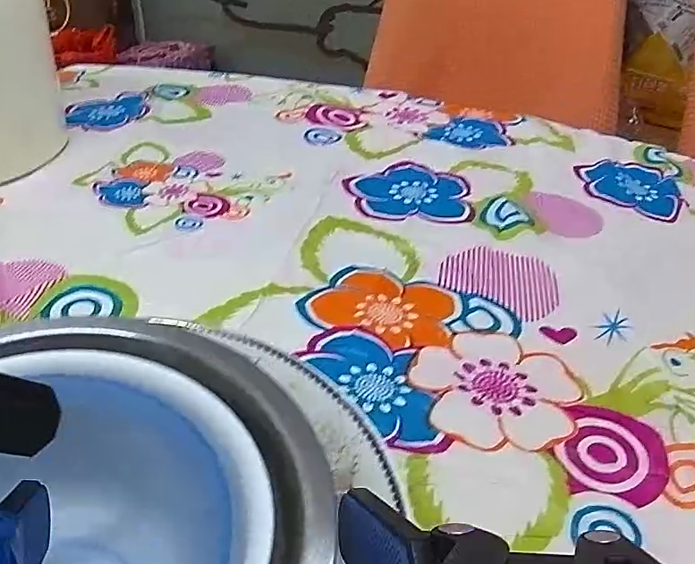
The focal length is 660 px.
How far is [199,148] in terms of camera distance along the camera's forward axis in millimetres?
459

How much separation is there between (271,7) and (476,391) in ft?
4.917

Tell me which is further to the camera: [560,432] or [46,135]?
[46,135]

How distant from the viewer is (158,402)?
0.150 metres

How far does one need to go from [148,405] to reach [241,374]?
0.024 meters

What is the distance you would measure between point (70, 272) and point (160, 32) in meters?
1.563

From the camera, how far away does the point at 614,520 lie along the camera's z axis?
0.701 feet

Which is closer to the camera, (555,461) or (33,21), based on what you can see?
(555,461)

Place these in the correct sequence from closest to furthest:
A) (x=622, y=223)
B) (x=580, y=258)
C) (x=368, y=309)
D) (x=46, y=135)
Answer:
(x=368, y=309) < (x=580, y=258) < (x=622, y=223) < (x=46, y=135)

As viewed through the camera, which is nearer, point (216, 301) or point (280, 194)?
point (216, 301)

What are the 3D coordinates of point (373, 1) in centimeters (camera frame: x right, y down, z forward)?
(8.4, -65.1, 146.8)

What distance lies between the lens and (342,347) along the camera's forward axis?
0.286 meters

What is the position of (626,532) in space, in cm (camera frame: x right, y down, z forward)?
(10.2, 8.3, 20.9)

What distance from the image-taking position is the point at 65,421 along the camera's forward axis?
0.159 m

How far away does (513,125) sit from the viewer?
0.512 meters

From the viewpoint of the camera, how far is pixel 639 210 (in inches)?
16.17

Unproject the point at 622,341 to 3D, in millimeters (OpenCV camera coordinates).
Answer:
(131, 25, 296)

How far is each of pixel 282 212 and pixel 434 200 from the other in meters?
0.093

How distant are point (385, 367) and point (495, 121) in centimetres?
31.1

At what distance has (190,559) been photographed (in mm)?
137

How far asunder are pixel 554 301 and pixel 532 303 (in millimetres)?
12

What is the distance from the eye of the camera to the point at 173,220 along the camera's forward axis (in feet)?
1.223

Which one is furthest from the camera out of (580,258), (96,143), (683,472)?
(96,143)
